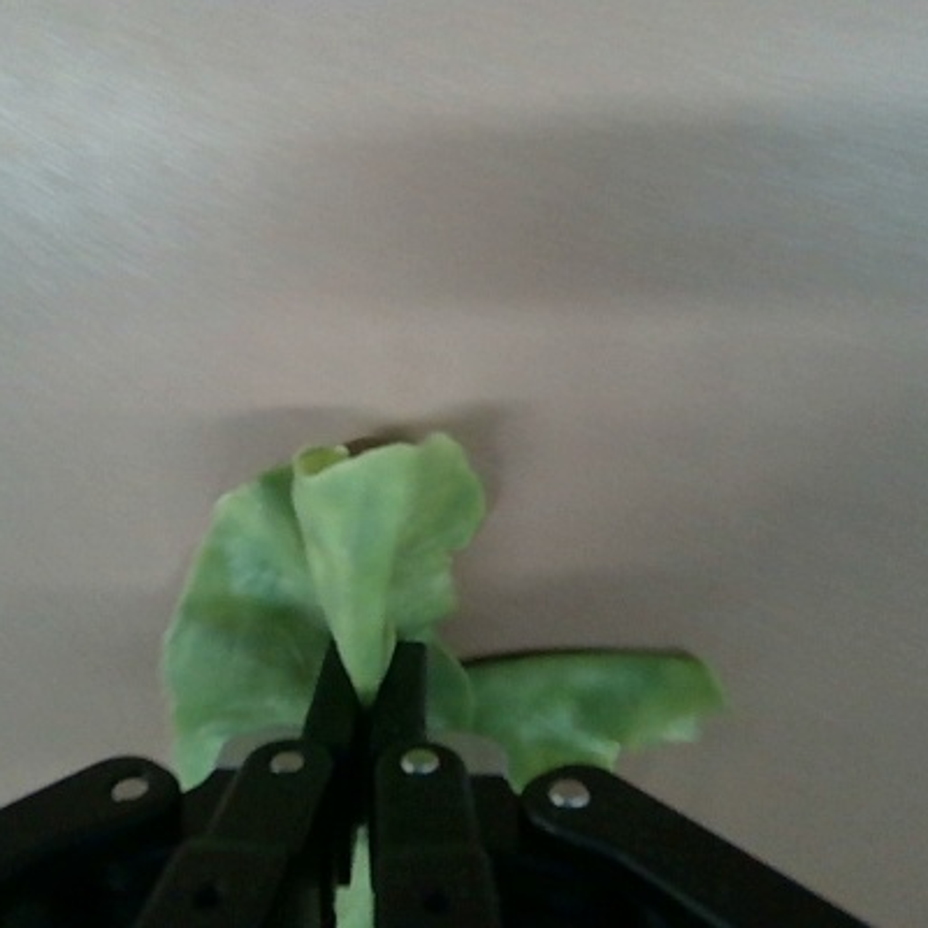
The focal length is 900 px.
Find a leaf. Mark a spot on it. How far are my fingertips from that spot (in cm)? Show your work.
Where the fingertips would meet: pixel (375, 721), depth ≈ 16.4 cm
Leaf: pixel (576, 706), depth ≈ 16.4 cm
Forward = object depth - fingertip depth = 16.4 - 16.4 = 0.0 cm
Right of the fingertips ≈ 3.7 cm
Down from the fingertips ≈ -0.3 cm
Distance = √(forward² + right² + down²) = √(0.0² + 3.7² + (-0.3)²) = 3.7 cm
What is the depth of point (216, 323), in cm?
15.6
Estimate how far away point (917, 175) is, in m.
0.15
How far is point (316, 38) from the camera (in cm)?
14.6
